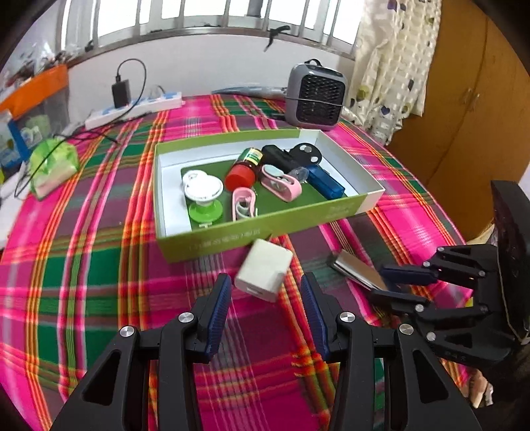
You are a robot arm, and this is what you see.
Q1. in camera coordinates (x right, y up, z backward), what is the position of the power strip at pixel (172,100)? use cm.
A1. (-21.0, 28.3, -36.6)

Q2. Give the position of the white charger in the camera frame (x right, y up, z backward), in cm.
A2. (-0.3, -3.7, -14.2)

